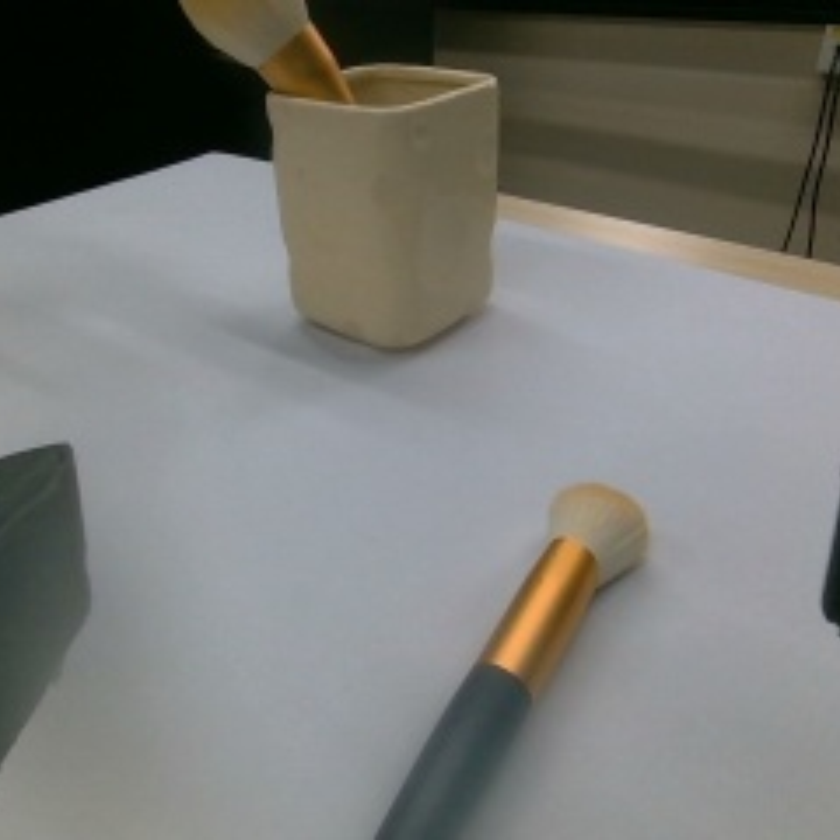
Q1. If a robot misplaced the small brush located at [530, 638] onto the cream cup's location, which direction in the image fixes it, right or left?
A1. right

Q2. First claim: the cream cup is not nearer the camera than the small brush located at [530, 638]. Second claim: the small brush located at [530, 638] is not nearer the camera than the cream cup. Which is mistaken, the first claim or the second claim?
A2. the second claim

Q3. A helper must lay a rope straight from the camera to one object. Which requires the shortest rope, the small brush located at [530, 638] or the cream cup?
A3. the small brush

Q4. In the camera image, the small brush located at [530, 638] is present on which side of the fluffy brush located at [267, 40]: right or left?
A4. right

